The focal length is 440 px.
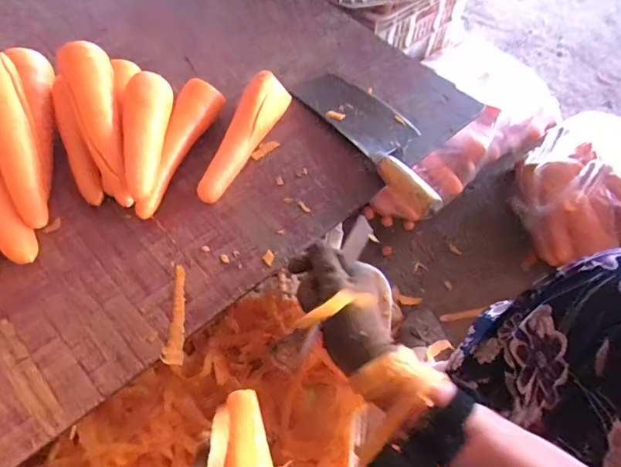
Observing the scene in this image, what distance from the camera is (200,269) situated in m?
0.47

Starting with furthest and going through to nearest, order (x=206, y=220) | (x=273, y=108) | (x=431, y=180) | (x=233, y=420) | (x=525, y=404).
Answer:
(x=431, y=180) → (x=273, y=108) → (x=206, y=220) → (x=525, y=404) → (x=233, y=420)

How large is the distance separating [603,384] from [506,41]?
1.11 meters

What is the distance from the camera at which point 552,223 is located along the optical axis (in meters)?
0.81

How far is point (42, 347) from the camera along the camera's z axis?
1.373ft

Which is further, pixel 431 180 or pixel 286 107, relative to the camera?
pixel 431 180

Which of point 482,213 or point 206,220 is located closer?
point 206,220

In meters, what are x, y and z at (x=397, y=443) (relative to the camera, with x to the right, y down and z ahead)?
(0.075, 0.180, 0.381)

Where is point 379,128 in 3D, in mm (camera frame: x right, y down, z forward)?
(89, -135, 572)

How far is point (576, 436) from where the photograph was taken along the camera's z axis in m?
0.37

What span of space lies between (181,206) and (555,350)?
41.1 cm

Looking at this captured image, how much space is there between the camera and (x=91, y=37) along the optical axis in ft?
2.13

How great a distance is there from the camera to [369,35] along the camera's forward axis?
27.21 inches

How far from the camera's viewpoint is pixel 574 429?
0.37m

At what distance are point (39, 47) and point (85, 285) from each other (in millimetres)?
397

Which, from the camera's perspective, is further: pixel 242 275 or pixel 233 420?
pixel 242 275

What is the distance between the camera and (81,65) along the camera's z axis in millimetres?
491

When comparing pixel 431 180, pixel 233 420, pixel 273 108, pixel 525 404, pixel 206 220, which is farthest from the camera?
pixel 431 180

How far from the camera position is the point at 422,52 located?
1.03 m

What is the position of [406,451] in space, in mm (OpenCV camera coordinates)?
(82, 186, 380)

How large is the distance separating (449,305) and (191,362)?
514 millimetres

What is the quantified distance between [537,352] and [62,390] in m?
0.45

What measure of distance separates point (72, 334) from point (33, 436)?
9.0 cm
